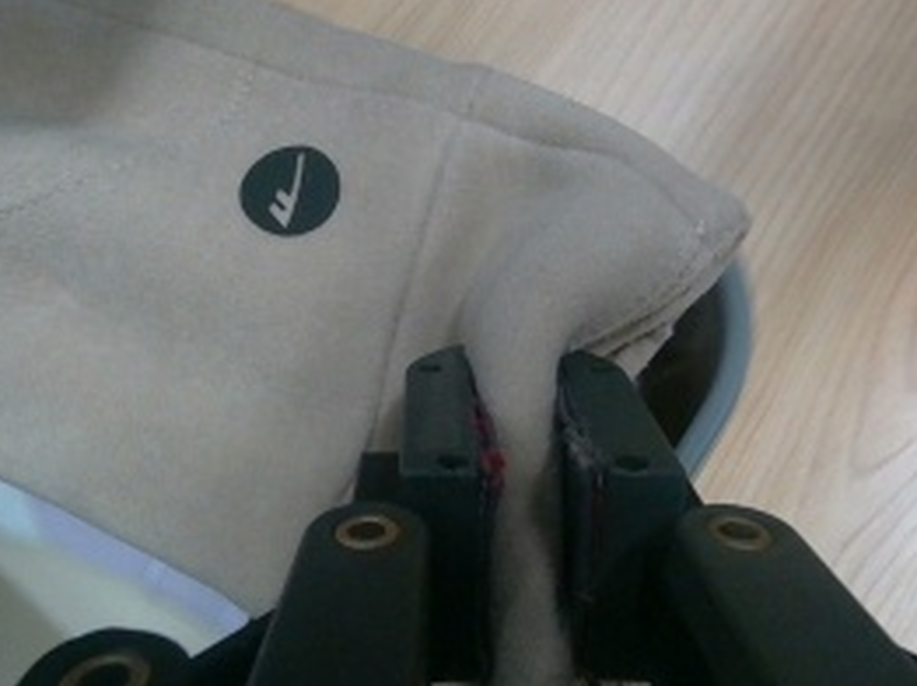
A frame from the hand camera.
(1) The small round dark logo — how wide is it in reality?
Solution: For the small round dark logo, the width is 0.6 inches.
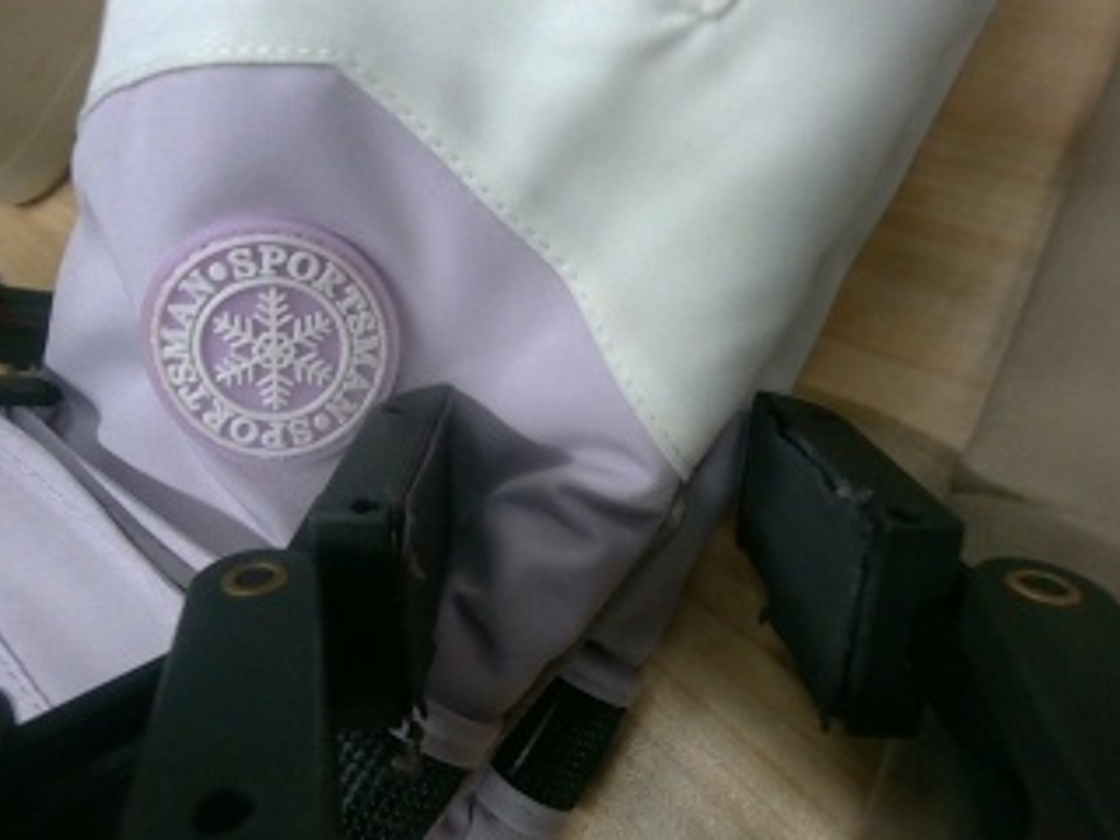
(2) The snowflake badge — how wide is it in reality?
Solution: For the snowflake badge, the width is 1.2 inches.
